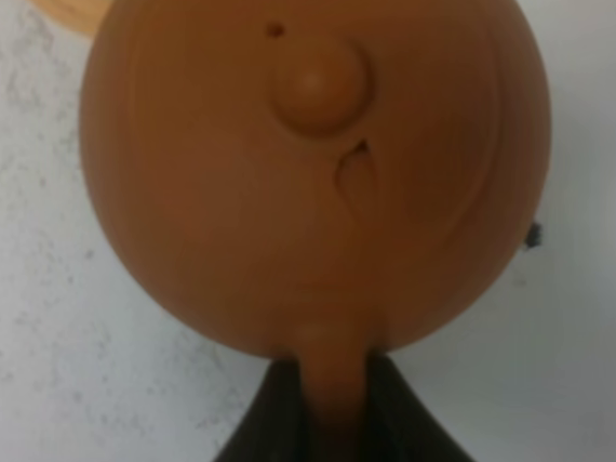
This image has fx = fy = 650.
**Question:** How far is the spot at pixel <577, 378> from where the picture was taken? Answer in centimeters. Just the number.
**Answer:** 24

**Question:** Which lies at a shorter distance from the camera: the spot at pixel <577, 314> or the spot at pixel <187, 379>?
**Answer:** spot at pixel <187, 379>

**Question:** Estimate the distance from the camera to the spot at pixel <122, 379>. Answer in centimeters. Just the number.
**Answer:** 20

